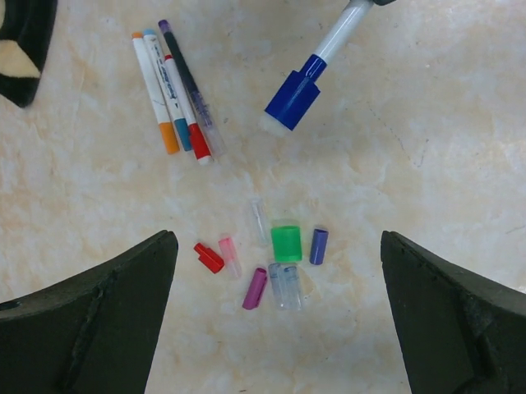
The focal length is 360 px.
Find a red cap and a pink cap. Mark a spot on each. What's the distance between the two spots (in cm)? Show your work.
Red cap: pixel (209, 258), depth: about 34.3 cm
Pink cap: pixel (227, 246), depth: about 33.9 cm
Difference across the image: about 2.1 cm
Depth difference = 34.3 - 33.9 = 0.4 cm
Straight-line distance = sqrt(difference across the image^2 + depth difference^2) = sqrt(2.1^2 + 0.4^2) = 2.1 cm
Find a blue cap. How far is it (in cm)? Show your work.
Position in the image: (297, 93)
Edge pixels: (278, 120), (322, 59)
Span in pixels = sqrt((322 - 278)^2 + (120 - 59)^2) = 75 px
Actual span: about 3.3 cm
Depth = focal length * actual span / span in pixels = 360 * 3.3 / 75 = 15.8 cm
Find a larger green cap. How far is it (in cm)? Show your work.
Position in the image: (285, 233)
Edge pixels: (285, 225), (287, 262)
Span in pixels = sqrt((287 - 285)^2 + (262 - 225)^2) = 37 px
Actual span: about 3.3 cm
Depth = focal length * actual span / span in pixels = 360 * 3.3 / 37 = 32.1 cm
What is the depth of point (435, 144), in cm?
28.1
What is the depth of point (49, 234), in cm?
42.2
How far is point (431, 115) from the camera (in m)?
0.279
